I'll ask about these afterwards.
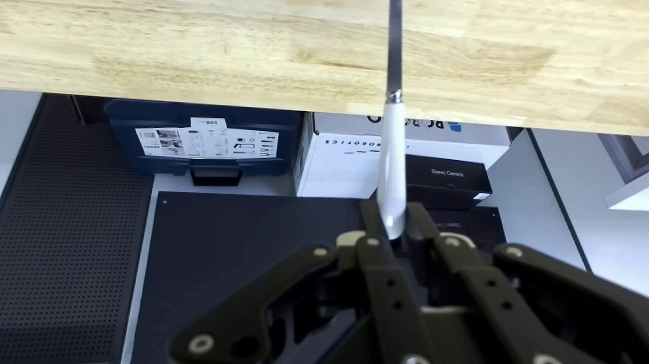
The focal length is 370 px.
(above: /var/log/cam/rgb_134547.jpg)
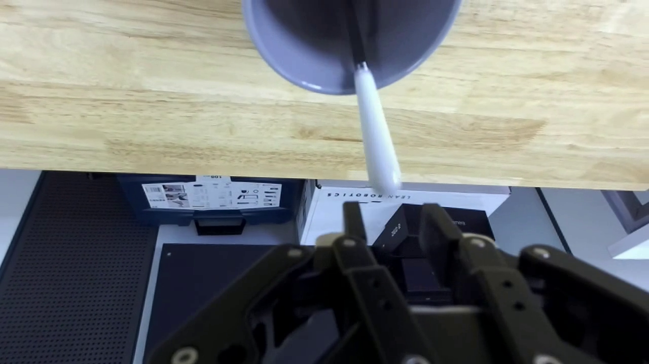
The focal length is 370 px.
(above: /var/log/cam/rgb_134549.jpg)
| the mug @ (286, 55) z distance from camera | 16.7 cm |
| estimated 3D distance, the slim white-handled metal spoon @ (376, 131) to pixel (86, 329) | 89.5 cm |
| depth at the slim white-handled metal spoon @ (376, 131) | 13.9 cm |
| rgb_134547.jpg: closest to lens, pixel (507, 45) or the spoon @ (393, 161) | the spoon @ (393, 161) |
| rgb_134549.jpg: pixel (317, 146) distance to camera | 40.0 cm |
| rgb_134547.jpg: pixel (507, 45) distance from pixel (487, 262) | 32.8 cm |
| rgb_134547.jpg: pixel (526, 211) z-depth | 110.8 cm |
